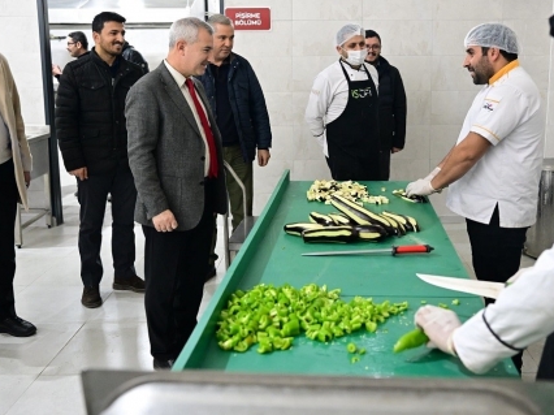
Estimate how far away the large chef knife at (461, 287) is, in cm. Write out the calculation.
Edge pixels: (418, 277), (504, 289)
True size parallel to the image plane ≈ 25.2 cm
Apparent size = √((504 - 418)² + (289 - 277)²) = 87 px
Focal length ≈ 620 px
Depth = focal length · true size / apparent size = 620 · 25.2 / 87 = 179.6 cm
